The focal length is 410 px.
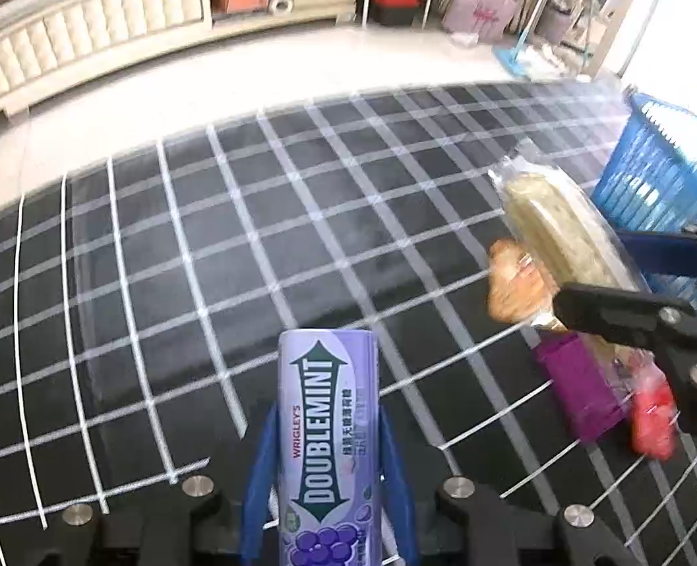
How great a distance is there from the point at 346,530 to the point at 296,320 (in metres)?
0.176

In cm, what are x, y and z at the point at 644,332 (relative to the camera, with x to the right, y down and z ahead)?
(9.3, 1.4, 10.0)

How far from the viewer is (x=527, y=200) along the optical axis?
0.139m

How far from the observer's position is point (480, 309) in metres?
0.278

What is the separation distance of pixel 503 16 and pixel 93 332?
1878 mm

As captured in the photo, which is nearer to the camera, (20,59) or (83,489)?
(83,489)

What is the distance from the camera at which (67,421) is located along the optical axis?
8.06 inches

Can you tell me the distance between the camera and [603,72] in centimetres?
142.5

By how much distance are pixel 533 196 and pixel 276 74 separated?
126.4 cm

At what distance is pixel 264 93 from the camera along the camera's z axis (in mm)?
1121

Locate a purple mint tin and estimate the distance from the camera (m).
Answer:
[328,455], 0.101 m

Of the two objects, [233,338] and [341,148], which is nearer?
[233,338]

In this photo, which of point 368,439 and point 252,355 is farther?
point 252,355

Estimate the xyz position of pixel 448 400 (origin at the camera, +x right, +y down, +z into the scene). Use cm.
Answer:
(6.4, 7.3, 24.2)

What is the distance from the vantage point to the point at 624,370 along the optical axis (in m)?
0.129

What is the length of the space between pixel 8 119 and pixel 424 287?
166.3 cm

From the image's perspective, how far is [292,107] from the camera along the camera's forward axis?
0.381 m

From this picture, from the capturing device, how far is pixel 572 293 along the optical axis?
0.128m
